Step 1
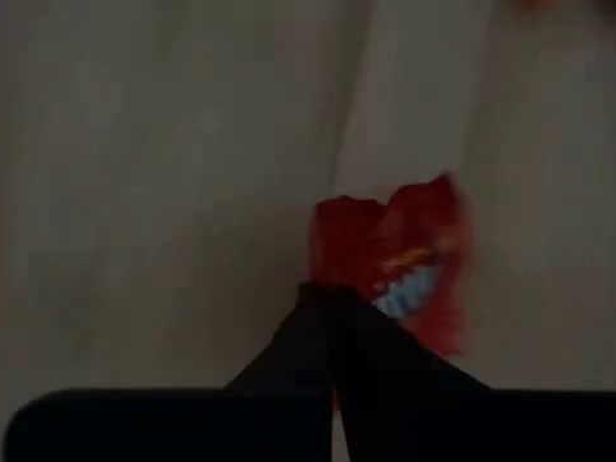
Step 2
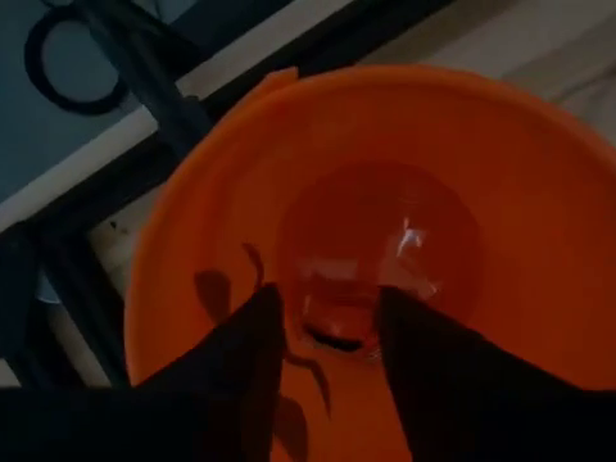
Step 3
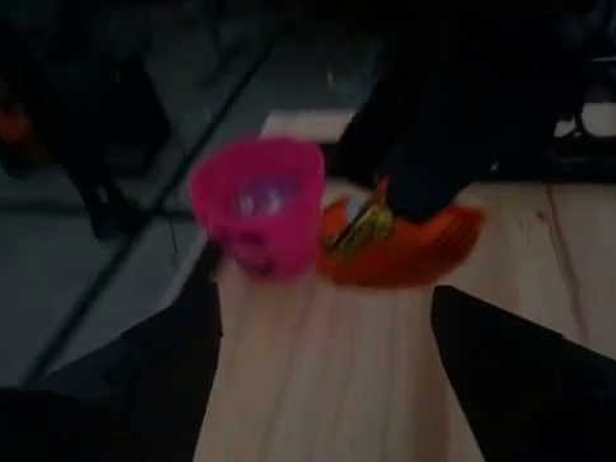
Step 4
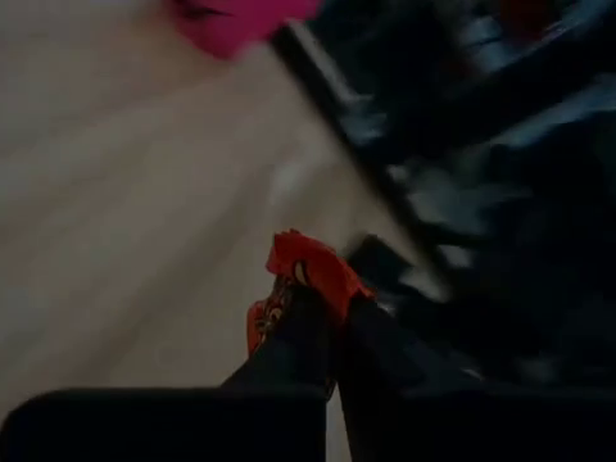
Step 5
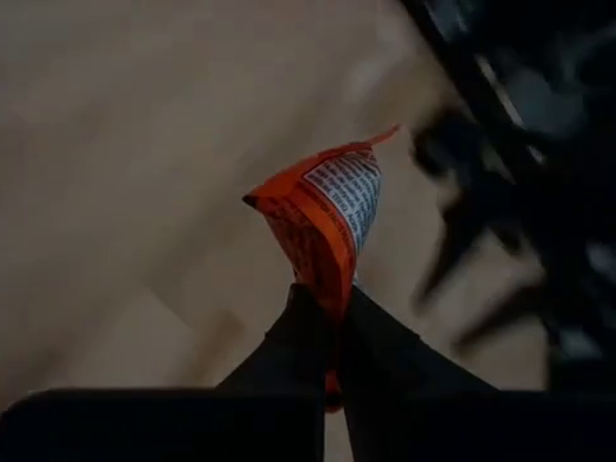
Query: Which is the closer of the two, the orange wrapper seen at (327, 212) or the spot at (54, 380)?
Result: orange wrapper seen at (327, 212)
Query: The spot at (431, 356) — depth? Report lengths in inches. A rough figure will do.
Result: 3
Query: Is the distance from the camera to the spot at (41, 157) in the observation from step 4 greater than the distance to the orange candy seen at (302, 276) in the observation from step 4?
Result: Yep
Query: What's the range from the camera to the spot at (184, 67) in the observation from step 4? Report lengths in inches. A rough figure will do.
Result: 16
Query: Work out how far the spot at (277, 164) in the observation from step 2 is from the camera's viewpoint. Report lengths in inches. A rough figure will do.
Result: 5
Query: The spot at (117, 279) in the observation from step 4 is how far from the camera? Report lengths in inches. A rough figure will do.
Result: 10
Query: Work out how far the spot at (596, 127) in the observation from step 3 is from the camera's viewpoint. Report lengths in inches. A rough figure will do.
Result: 22
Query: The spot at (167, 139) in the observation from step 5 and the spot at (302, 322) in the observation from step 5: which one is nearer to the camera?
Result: spot at (302, 322) in the observation from step 5
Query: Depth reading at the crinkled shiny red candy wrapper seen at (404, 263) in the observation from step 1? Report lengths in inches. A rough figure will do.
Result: 5
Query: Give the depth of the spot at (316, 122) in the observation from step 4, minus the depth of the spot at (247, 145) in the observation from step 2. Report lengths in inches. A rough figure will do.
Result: 20
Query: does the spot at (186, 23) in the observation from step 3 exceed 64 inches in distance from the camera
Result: Yep
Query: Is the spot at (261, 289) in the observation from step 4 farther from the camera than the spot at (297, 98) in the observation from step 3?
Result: Nope
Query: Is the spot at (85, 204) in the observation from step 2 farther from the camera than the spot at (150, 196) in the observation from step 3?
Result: Nope
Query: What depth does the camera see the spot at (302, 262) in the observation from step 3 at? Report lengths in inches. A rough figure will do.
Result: 19
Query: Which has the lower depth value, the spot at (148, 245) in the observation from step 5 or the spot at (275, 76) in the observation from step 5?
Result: spot at (148, 245) in the observation from step 5
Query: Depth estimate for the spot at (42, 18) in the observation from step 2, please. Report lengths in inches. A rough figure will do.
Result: 43
